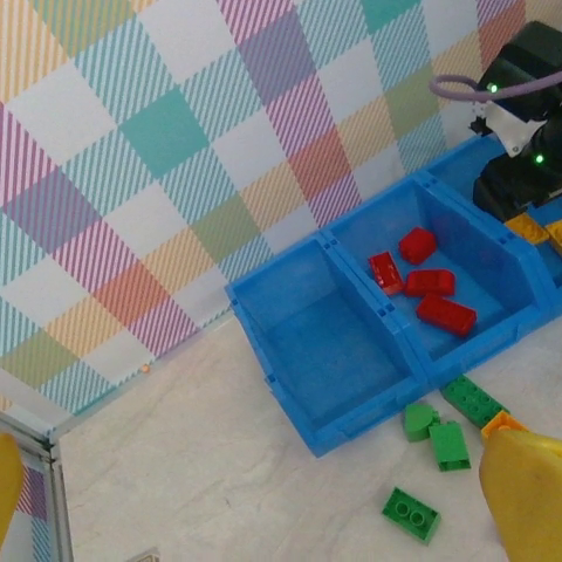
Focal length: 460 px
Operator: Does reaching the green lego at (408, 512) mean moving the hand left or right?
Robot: right
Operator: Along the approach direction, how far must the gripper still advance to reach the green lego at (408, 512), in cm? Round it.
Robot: 24cm
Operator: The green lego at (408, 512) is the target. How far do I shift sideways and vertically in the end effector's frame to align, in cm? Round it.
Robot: right: 16cm, then down: 33cm
